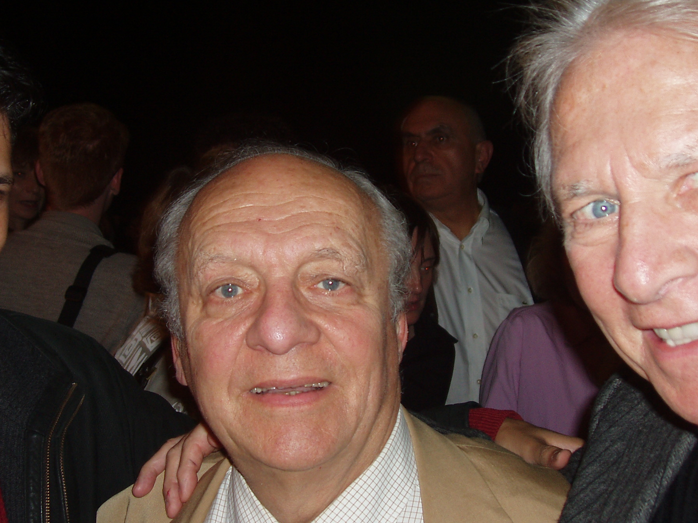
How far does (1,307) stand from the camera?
2.97 metres

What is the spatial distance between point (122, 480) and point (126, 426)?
16 centimetres

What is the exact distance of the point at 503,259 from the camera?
387 cm

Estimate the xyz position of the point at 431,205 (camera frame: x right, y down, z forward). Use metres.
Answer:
(0.45, -0.31, 3.95)

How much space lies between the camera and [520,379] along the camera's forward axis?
2.77 meters

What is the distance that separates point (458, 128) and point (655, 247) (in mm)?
3050

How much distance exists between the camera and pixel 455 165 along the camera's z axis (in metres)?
3.96

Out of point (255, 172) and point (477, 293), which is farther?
point (477, 293)

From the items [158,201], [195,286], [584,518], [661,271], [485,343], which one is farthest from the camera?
[485,343]

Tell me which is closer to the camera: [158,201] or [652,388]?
[652,388]

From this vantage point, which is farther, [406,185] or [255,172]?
[406,185]

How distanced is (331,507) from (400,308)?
0.52m

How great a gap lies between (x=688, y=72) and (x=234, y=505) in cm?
136

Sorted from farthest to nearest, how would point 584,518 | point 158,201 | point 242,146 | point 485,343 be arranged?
point 485,343
point 158,201
point 242,146
point 584,518

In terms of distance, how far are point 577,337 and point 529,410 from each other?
13.0 inches

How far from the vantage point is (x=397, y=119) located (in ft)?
28.5

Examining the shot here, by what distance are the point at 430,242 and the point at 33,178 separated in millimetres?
2929

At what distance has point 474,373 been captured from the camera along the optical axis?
3.63 meters

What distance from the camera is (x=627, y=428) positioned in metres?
1.54

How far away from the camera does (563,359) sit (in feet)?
8.91

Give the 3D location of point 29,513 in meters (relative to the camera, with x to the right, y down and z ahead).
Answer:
(-0.81, 0.64, 1.82)

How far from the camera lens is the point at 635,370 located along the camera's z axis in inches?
50.1

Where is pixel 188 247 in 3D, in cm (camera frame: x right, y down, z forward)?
(-40, -4, 177)
